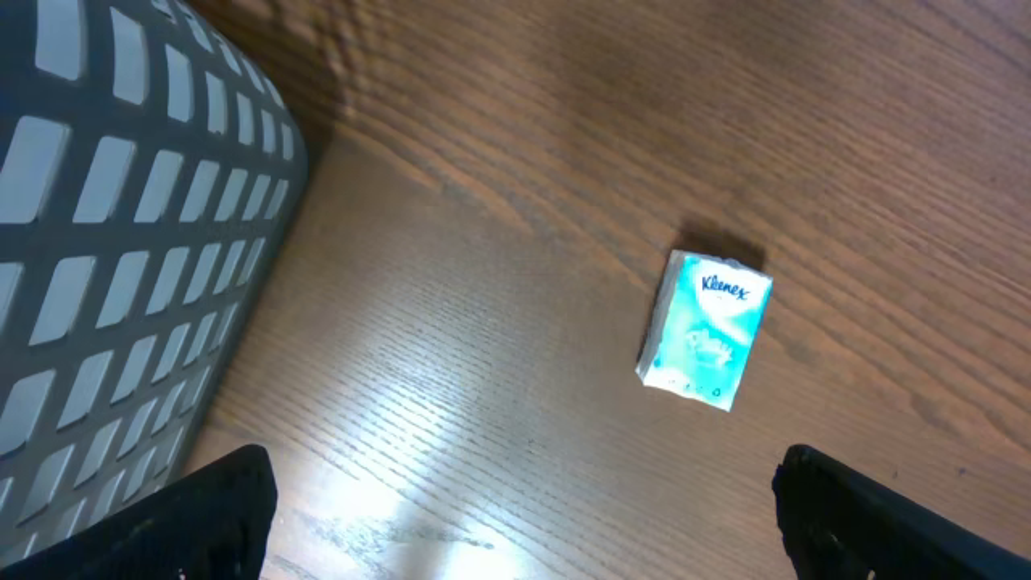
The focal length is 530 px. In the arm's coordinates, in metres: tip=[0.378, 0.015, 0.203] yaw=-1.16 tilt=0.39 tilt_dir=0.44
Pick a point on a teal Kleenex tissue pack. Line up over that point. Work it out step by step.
Teal Kleenex tissue pack: pixel (714, 292)
Where the gripper would land: (521, 323)
Gap right in the image ≈ 0.099 m
Gap up in the image ≈ 0.022 m
Image right, in the arm's axes = (cos(yaw), sin(yaw)) = (cos(-1.16), sin(-1.16)) = (0.399, -0.917)
Image up, in the arm's axes = (-sin(yaw), cos(yaw)) = (0.917, 0.399)
Move = gap right · image right + gap up · image up = 0.099 · (0.399, -0.917) + 0.022 · (0.917, 0.399) = (0.060, -0.082) m
Goal = tip + move = (0.378, 0.015) + (0.060, -0.082) = (0.438, -0.067) m
Distance to move = √(0.060² + (-0.082)²) = 0.102 m
Already lined up (within 0.02 m)? 0.102 ≥ 0.02, so no
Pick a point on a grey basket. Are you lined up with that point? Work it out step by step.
Grey basket: pixel (155, 169)
Where the gripper would land: (521, 323)
Gap right in the image ≈ -0.110 m
Gap up in the image ≈ 0.064 m
Image right, in the arm's axes = (cos(yaw), sin(yaw)) = (cos(-1.16), sin(-1.16)) = (0.399, -0.917)
Image up, in the arm's axes = (-sin(yaw), cos(yaw)) = (0.917, 0.399)
Move = gap right · image right + gap up · image up = -0.110 · (0.399, -0.917) + 0.064 · (0.917, 0.399) = (0.015, 0.126) m
Goal = tip + move = (0.378, 0.015) + (0.015, 0.126) = (0.393, 0.141) m
Distance to move = √(0.015² + 0.126²) = 0.127 m
Lined up (within 0.02 m)? 0.127 ≥ 0.02, so no
